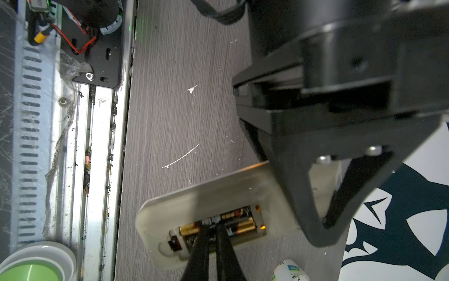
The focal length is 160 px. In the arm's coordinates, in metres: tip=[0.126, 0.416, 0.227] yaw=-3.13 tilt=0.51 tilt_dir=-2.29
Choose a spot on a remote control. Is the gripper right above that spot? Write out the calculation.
Remote control: at (219, 192)
Spot straight below the gripper: (172, 160)
Offset right in the picture ≈ 0.002 m
Offset up in the picture ≈ 0.024 m (measured parallel to the ground, though from here the point appears below the landing spot)
Picture right, in the arm's axes = (cos(yaw), sin(yaw)) = (cos(-3.13), sin(-3.13)) = (-1.000, -0.012)
Picture up, in the arm's axes = (-sin(yaw), cos(yaw)) = (0.012, -1.000)
Move = offset right · picture right + offset up · picture up = 0.002 · (-1.000, -0.012) + 0.024 · (0.012, -1.000) = (-0.002, -0.024) m
New position = tip + move = (0.126, 0.416) + (-0.002, -0.024) = (0.124, 0.392) m
Distance to move = √((-0.002)² + (-0.024)²) = 0.024 m
Lined up (within 0.02 m)? 0.024 ≥ 0.02, so no
